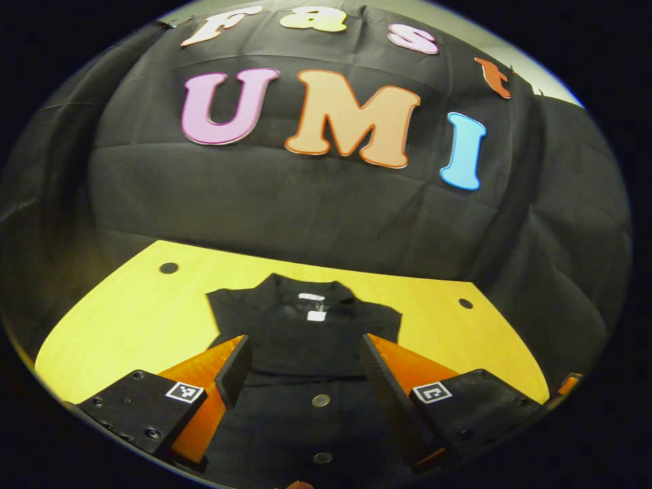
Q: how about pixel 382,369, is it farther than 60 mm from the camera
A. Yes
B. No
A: A
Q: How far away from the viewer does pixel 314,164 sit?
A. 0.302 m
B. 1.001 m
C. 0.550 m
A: C
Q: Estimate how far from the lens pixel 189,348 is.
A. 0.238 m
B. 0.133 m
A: A
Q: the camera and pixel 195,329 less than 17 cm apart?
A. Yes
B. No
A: B
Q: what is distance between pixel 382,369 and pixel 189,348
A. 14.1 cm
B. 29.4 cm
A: B
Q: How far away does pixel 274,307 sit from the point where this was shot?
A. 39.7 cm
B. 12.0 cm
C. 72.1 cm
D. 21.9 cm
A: A
